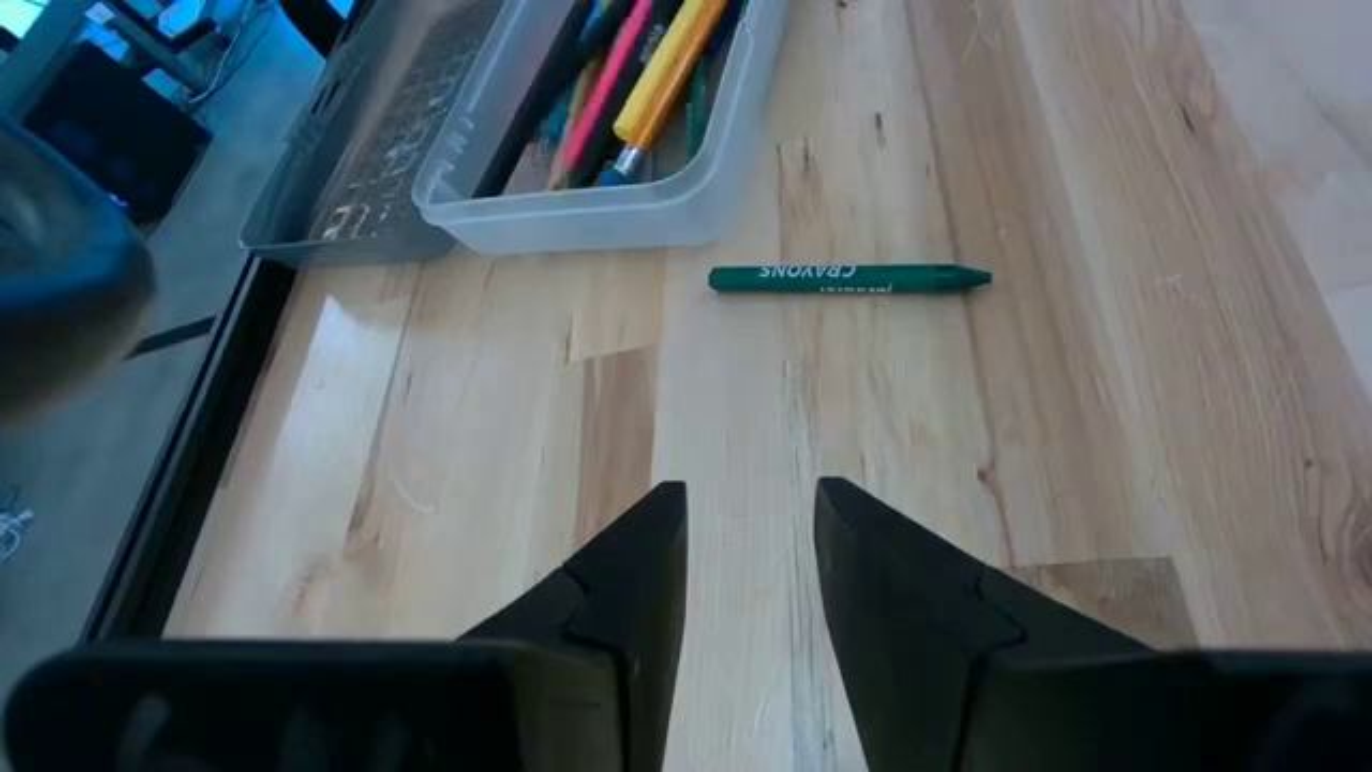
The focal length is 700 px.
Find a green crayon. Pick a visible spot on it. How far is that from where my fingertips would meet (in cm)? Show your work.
Where the fingertips would meet: at (755, 515), depth: about 11.0 cm
Green crayon: at (847, 275), depth: about 21.4 cm
Forward = object depth - fingertip depth = 21.4 - 11.0 = 10.4 cm
Right of the fingertips: about 3.8 cm
Down from the fingertips: about -5.6 cm
Total distance = sqrt(forward^2 + right^2 + down^2) = sqrt(10.4^2 + 3.8^2 + (-5.6)^2) = 12.4 cm
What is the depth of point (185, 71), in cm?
293.0
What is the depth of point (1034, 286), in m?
0.193
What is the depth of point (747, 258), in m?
0.241
